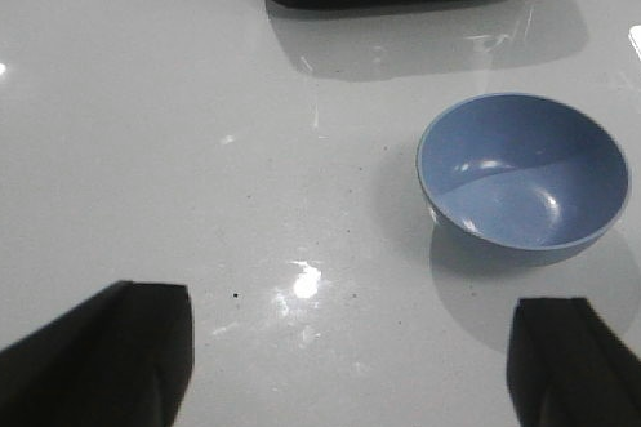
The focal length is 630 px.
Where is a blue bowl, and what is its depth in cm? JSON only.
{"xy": [524, 178], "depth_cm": 46.0}
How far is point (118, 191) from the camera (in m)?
0.47
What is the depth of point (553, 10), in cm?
60.1
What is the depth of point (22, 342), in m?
0.09
